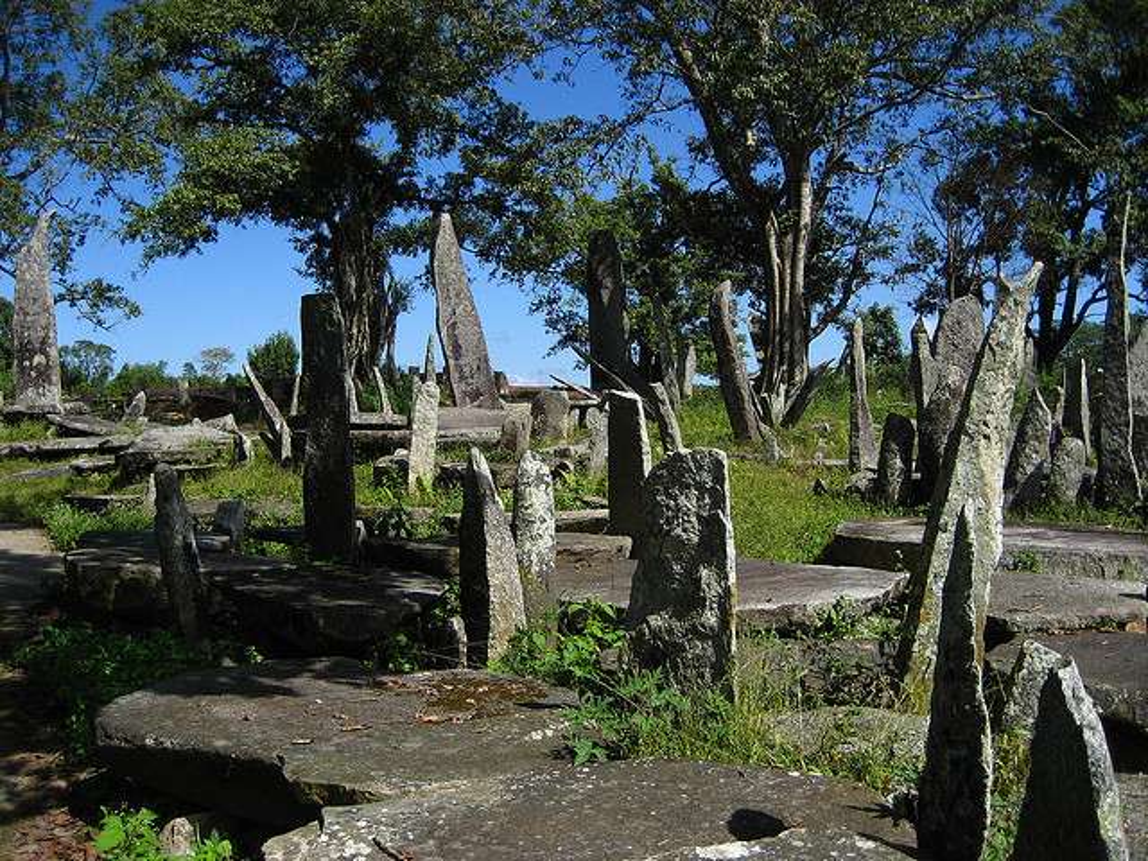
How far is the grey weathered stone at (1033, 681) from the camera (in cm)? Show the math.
Endpoints: (1042, 644), (1005, 731)
Real size ≈ 40.6 cm
Size in the image = √((1042 - 1005)² + (731 - 644)²) = 95 px
Focal length ≈ 1160 px
Distance from the camera = focal length × real size / size in the image = 1160 × 40.6 / 95 = 495.7 cm
